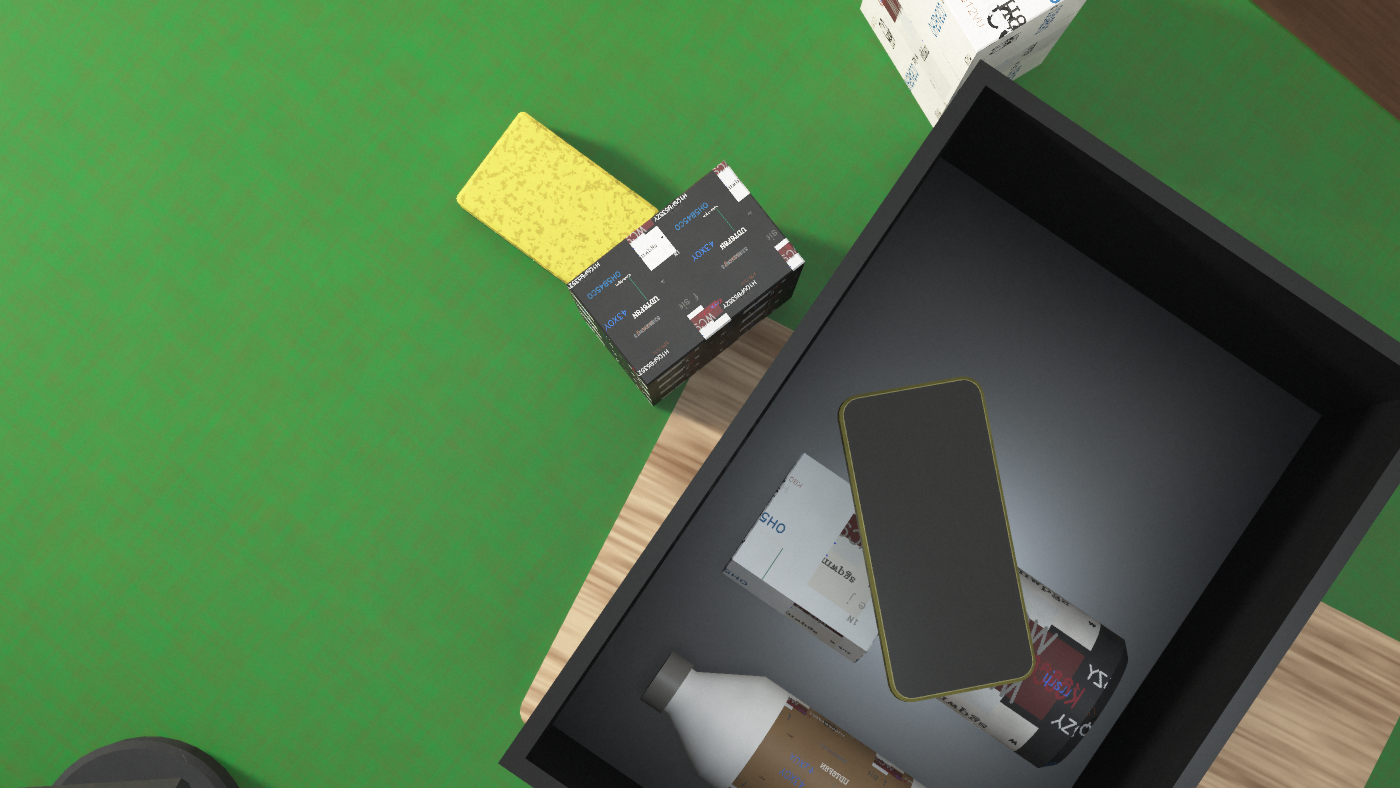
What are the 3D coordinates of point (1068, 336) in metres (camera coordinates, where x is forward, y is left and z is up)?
(1.384, -0.195, 0.030)

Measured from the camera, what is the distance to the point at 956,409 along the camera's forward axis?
129.6cm

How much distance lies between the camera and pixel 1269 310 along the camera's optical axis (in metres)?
1.23

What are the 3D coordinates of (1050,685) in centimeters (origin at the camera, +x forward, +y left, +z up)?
(129.5, -17.3, -14.4)

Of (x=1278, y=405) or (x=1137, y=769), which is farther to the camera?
(x=1278, y=405)

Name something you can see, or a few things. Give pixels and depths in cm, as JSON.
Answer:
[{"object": "phone", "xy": [936, 539], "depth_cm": 128.8}, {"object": "sponge", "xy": [551, 200], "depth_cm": 136.1}]

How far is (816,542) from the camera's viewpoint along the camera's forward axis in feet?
4.40

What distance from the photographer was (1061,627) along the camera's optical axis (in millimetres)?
1306

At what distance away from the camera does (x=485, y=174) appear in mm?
1362

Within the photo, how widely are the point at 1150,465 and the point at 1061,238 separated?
0.422 ft

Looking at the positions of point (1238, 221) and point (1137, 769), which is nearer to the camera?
point (1137, 769)

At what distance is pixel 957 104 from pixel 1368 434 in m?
0.26

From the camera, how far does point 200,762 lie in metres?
1.34

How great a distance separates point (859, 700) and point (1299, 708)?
0.23 metres

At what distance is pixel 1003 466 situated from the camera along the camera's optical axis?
138.0 cm

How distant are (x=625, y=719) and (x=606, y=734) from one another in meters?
0.01

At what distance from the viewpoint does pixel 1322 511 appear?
122.9cm
